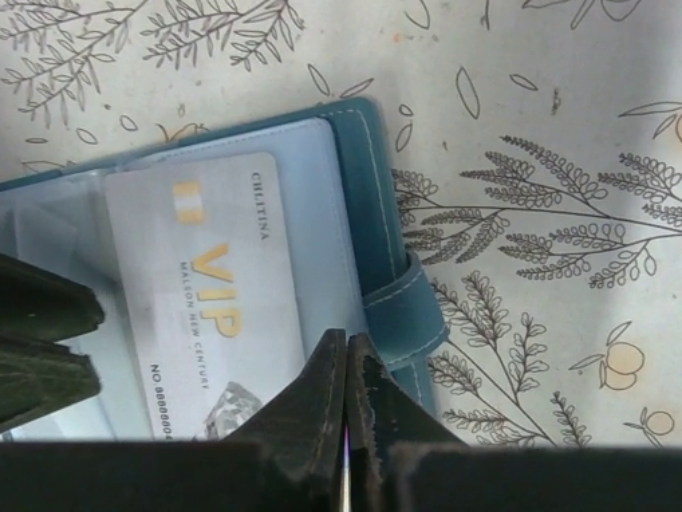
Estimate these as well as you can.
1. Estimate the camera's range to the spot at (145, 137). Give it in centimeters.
Looks like 17.4 cm.
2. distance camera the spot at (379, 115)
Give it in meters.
Roughly 0.154 m.
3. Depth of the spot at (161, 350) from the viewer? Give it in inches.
Its depth is about 6.8 in.
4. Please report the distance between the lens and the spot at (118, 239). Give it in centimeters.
Roughly 16.9 cm from the viewpoint.
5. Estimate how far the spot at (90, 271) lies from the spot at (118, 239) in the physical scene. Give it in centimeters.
That's roughly 1.6 cm.
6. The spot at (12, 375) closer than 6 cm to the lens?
No.
